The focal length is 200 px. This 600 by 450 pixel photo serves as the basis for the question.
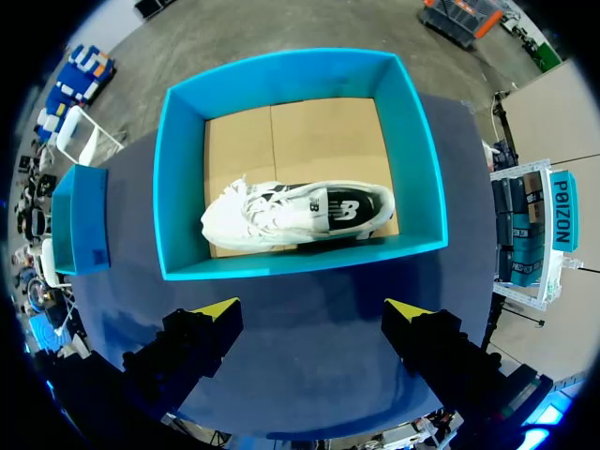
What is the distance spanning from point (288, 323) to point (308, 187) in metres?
0.260

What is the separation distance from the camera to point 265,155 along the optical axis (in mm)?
333

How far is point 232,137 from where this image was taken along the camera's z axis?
33.0cm

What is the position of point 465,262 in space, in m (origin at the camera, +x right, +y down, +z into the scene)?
(0.348, 0.072, 0.349)

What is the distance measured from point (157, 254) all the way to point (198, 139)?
0.266 m

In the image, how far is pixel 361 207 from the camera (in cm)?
28.9

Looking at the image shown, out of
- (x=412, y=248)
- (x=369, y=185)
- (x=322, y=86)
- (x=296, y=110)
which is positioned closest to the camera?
(x=412, y=248)

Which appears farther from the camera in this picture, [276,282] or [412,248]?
[276,282]

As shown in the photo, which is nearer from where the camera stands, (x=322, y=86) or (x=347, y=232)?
(x=347, y=232)

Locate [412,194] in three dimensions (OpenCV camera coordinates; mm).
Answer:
(154, -56, 275)

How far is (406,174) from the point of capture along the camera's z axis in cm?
28.3

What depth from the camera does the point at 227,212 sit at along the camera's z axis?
10.05 inches

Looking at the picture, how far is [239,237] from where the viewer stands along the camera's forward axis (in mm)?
262

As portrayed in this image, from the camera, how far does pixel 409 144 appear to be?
0.835 ft

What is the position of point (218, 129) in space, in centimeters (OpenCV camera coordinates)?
(-19.0, -20.3, 32.8)

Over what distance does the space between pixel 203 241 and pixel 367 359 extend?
1.348 feet

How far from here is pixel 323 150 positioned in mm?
335

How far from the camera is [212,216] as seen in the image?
26.8 centimetres

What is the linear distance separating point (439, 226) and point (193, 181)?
1.281 feet

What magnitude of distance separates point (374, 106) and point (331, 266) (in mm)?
336

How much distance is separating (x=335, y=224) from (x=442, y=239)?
0.503 ft

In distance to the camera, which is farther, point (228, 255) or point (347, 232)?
point (228, 255)

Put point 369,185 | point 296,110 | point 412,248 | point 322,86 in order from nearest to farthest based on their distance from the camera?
point 412,248 → point 369,185 → point 322,86 → point 296,110
